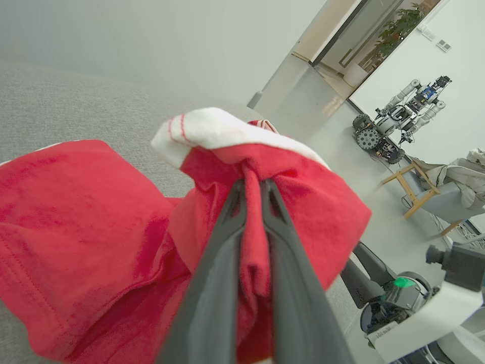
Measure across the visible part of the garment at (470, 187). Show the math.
Real span ~ 38.8 cm
Endpoints: (466, 157), (473, 209)
Span in the image = sqrt((473 - 466)**2 + (209 - 157)**2) = 52 px
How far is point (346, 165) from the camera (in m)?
2.32
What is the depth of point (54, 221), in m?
0.18
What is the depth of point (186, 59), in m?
0.80
